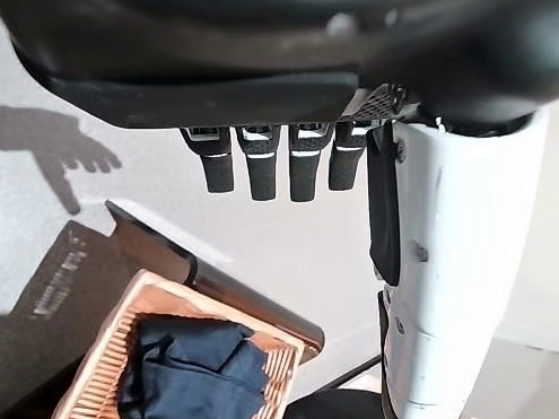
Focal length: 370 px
**Question:** Report the point-to-point distance between the surface at (25, 295) and the surface at (70, 258). [cm] Tell me briefly.
**Answer:** Around 7.0 cm, point to point.

**Question:** Report the point-to-point distance between the surface at (49, 226) and the surface at (138, 195). [cm] Tell me briefly.
**Answer:** Around 13.0 cm, point to point.

**Question:** Report the point-to-point distance between the surface at (83, 156) and the surface at (548, 328). [cm] Tell me briefly.
**Answer:** Around 119.8 cm, point to point.

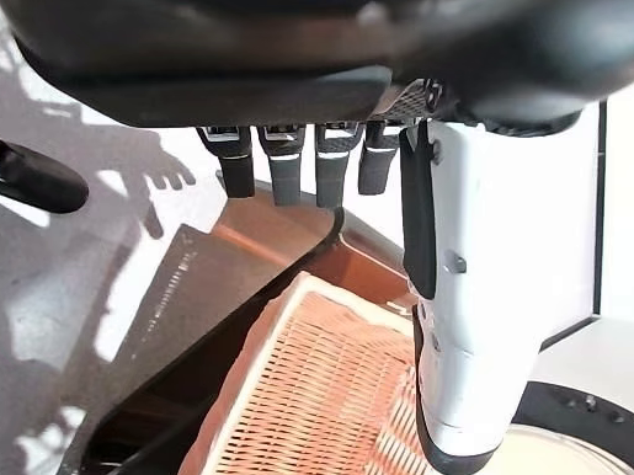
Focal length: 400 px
**Question:** Report the point-to-point distance between the surface at (607, 220) and the surface at (329, 246). [cm] Tell me briefly.
**Answer:** Around 119.0 cm, point to point.

**Question:** Report the point-to-point distance between the surface at (224, 193) and the surface at (225, 469). [cm] Tell me briefly.
**Answer:** Around 33.7 cm, point to point.

**Question:** Report the point-to-point distance between the surface at (633, 316) and the surface at (92, 297). [cm] Tell me briefly.
**Answer:** Around 132.2 cm, point to point.

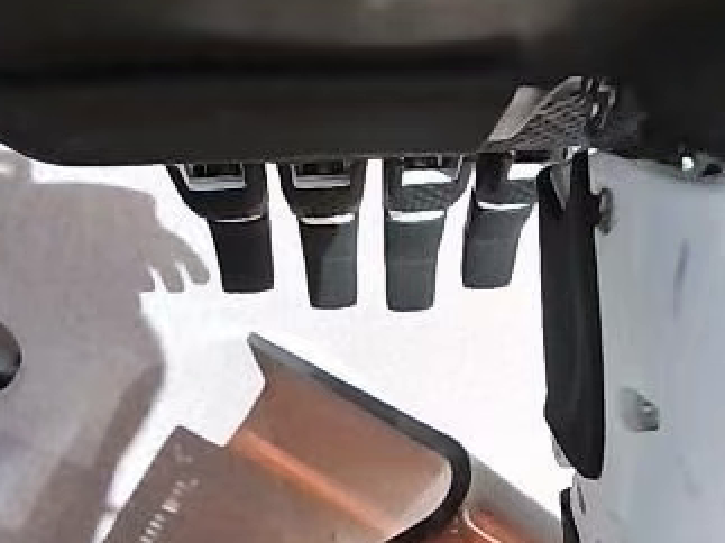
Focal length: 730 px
**Question:** Report the point-to-point distance between the surface at (57, 541) and the surface at (288, 398). [cm] Tell me briefly.
**Answer:** Around 18.1 cm, point to point.

**Question:** Report the point-to-point distance between the surface at (173, 382) and the surface at (173, 328). [cm] Tell me briefly.
**Answer:** Around 3.7 cm, point to point.

**Question:** Report the point-to-point distance between the surface at (326, 483) and the surface at (21, 221). [cm] Tell me briefly.
**Answer:** Around 28.0 cm, point to point.

